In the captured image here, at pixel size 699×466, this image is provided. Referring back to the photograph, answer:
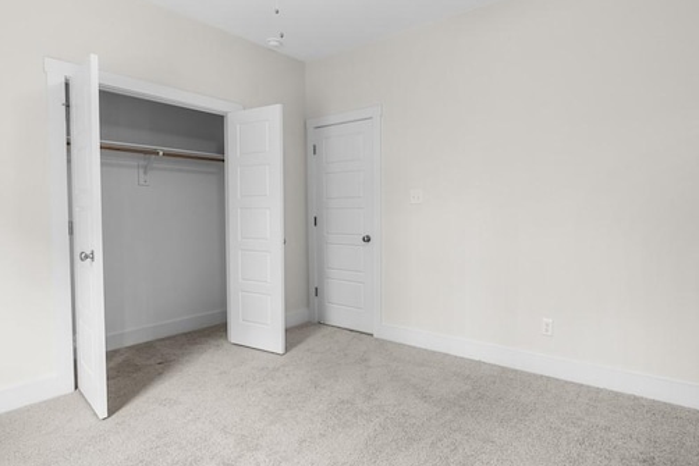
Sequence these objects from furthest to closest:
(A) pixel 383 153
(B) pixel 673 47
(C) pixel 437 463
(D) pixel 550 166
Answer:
1. (A) pixel 383 153
2. (D) pixel 550 166
3. (B) pixel 673 47
4. (C) pixel 437 463

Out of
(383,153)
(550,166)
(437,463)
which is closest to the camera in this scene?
(437,463)

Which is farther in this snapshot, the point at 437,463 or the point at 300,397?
the point at 300,397

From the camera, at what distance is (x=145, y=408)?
8.69 ft

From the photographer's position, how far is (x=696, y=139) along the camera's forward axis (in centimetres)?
236

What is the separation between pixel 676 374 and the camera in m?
2.50

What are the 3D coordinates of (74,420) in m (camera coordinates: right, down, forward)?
(-1.53, 1.05, 2.53)

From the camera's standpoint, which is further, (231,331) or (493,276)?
(231,331)

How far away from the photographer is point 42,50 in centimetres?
278

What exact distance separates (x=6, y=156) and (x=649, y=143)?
152 inches

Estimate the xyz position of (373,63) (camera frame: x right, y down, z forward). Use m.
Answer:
(0.23, -1.57, 3.92)

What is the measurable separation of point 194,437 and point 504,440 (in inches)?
63.0

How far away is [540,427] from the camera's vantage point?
2.29 m

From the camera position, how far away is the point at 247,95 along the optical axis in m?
3.96

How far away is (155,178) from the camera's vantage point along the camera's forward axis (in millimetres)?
4103

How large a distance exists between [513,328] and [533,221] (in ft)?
2.70

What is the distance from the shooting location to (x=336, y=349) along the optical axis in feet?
12.0

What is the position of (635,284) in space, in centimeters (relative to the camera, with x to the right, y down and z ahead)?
(181, 32, 261)

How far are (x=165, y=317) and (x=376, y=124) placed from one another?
270 cm

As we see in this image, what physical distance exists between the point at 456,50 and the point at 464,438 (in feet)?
9.24

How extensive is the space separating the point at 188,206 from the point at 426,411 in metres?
3.05

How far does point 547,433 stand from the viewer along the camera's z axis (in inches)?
87.7

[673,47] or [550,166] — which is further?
[550,166]
